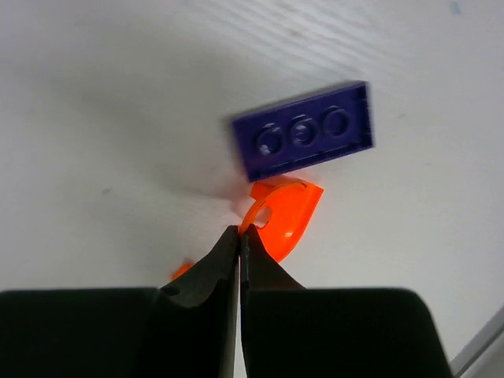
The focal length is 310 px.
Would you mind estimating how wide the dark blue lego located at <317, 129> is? Close to 30 mm.
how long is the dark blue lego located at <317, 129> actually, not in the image Probably 62 mm.
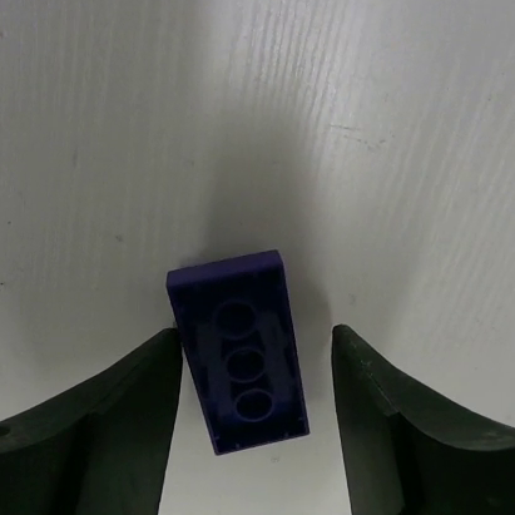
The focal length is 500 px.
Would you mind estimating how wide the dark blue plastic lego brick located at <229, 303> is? Close to 31 mm.
